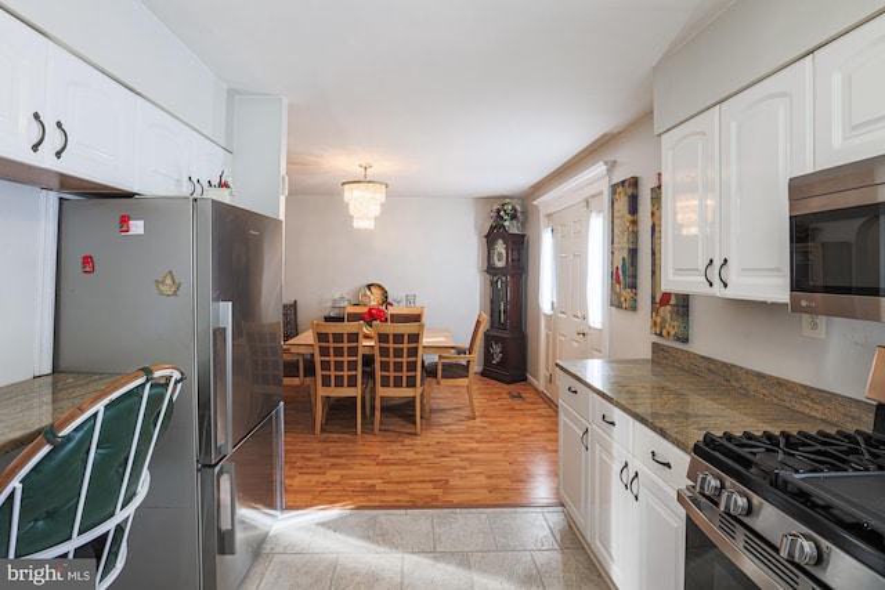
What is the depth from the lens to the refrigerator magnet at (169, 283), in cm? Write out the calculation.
Edge pixels: (167, 270), (167, 296)
Real size across the view ≈ 9.7 cm
Apparent size = 296 - 270 = 26 px
Focal length ≈ 470 px
Distance = focal length · real size / apparent size = 470 · 9.7 / 26 = 175.3 cm
